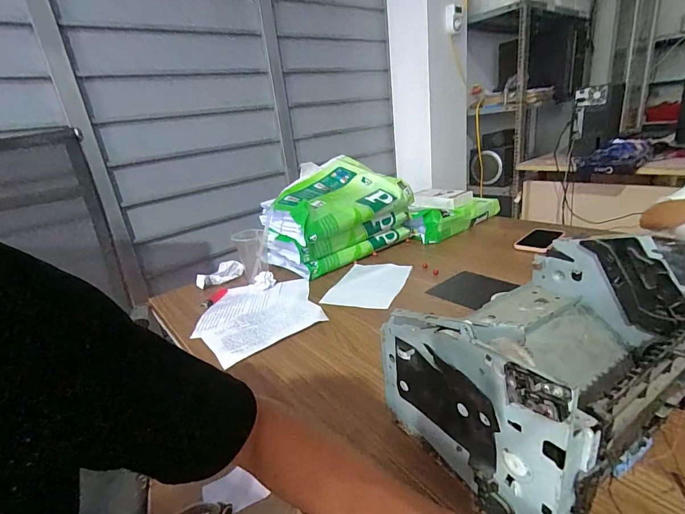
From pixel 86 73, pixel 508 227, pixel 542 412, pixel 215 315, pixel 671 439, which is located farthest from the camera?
pixel 86 73

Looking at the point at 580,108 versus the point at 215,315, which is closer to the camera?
the point at 215,315

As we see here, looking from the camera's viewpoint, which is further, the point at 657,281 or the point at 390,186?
the point at 390,186

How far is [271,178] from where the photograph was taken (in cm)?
147.5

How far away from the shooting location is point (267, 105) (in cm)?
140.7

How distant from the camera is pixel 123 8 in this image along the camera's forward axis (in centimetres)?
119.3

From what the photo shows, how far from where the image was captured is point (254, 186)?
57.72 inches

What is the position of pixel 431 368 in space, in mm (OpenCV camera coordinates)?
(77, 96, 312)

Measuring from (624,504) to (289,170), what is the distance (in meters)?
1.40

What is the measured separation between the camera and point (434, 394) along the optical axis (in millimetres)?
323

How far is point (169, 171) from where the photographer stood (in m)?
1.32

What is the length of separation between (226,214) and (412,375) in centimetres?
125.9

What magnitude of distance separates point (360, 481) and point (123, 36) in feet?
4.99

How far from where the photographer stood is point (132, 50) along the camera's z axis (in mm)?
1273

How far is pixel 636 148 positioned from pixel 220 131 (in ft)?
5.78

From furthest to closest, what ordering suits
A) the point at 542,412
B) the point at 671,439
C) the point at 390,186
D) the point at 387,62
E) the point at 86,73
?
1. the point at 387,62
2. the point at 86,73
3. the point at 390,186
4. the point at 671,439
5. the point at 542,412

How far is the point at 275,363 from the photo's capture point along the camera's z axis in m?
0.57

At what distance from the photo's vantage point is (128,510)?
579mm

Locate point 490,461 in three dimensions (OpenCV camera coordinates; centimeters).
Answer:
(11.6, 16.1, 28.4)

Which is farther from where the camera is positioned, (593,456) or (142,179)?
(142,179)

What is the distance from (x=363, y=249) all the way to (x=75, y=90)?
0.92m

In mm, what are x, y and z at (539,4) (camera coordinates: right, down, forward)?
(1012, -1299, 1858)

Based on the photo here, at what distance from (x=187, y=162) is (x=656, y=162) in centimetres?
191.9
